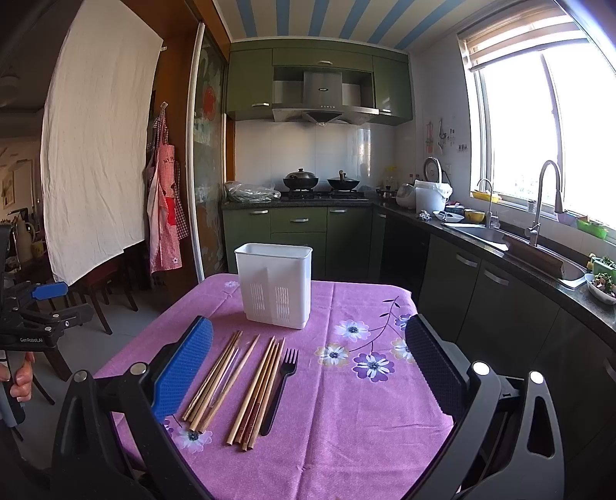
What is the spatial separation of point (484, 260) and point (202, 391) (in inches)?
37.19

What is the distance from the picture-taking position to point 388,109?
71.61 inches

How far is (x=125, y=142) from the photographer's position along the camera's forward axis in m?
0.907

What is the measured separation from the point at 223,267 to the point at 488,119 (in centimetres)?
249.1

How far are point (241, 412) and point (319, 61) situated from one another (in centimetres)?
240.6

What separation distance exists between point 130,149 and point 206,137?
2.081 feet

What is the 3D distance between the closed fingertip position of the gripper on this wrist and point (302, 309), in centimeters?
32.5

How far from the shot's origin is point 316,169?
2328 millimetres

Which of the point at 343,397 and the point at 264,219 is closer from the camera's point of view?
the point at 343,397

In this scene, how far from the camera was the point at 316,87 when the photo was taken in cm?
179.0

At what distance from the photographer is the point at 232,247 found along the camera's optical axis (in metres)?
1.991

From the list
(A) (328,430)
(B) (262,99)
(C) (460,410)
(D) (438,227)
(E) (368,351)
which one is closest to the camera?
(C) (460,410)

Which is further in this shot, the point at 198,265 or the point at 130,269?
the point at 130,269

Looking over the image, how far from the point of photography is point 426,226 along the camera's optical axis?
1.136m

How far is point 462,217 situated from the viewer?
117.1 centimetres

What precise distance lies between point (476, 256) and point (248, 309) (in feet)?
2.756

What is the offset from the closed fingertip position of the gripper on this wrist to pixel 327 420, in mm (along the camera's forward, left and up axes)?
(133, -27, -188)

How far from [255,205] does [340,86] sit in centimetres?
138.3

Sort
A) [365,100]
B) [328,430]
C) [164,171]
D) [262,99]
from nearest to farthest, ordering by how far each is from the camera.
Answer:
[328,430]
[164,171]
[262,99]
[365,100]

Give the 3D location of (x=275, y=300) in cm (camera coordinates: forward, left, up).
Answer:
(45.3, 5.8, -9.1)

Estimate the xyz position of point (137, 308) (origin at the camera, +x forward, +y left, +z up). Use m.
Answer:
(1.692, 1.505, -0.487)

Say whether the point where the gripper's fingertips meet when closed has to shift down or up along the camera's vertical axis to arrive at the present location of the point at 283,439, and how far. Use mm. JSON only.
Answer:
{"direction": "down", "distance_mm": 199}

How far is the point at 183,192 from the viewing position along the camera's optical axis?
126.7 cm

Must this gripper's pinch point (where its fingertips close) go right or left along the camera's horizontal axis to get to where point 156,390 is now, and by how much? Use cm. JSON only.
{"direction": "left", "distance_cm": 5.4}

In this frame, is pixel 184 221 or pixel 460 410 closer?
pixel 460 410

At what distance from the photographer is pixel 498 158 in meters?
1.143

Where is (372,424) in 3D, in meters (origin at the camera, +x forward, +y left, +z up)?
(0.248, -0.090, -0.229)
